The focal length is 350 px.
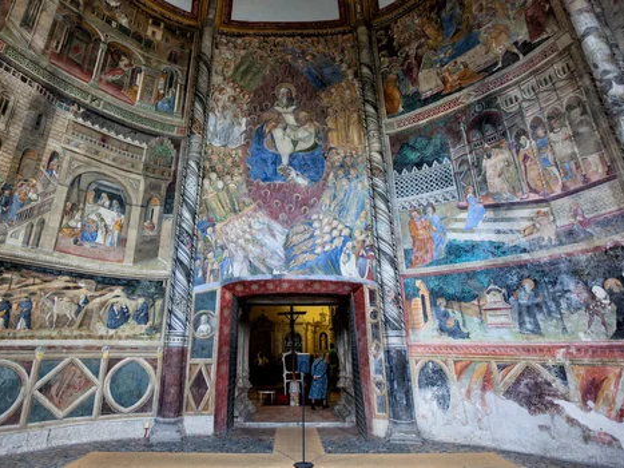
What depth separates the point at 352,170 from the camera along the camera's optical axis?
862cm

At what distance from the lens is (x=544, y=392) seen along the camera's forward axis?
5930mm

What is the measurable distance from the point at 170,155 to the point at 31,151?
2.73 m

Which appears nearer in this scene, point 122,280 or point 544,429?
point 544,429

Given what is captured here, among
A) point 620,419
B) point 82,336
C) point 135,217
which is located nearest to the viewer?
point 620,419

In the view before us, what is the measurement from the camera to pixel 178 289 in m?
7.24

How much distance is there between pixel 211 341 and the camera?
724 centimetres

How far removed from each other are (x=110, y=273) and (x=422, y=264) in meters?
6.43

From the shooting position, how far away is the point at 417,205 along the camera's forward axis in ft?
25.9

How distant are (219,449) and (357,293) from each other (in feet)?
13.1

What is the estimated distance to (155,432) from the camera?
6377 millimetres

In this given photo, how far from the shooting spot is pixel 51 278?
6.03 metres

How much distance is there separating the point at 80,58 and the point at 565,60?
9.58m

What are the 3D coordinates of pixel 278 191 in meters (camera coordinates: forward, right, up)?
(8.45, -0.84, 1.03)

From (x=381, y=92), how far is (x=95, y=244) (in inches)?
299

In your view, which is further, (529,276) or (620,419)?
(529,276)

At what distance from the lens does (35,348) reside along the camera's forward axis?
566 cm

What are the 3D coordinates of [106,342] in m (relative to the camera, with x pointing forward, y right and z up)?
(6.47, -4.01, -2.12)

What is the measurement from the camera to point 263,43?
972 centimetres

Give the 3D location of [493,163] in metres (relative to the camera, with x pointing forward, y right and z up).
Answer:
(7.21, 3.57, 1.39)

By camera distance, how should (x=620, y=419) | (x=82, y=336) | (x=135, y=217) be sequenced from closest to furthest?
(x=620, y=419), (x=82, y=336), (x=135, y=217)

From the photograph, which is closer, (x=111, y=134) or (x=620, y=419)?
(x=620, y=419)

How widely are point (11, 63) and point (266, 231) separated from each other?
580 cm
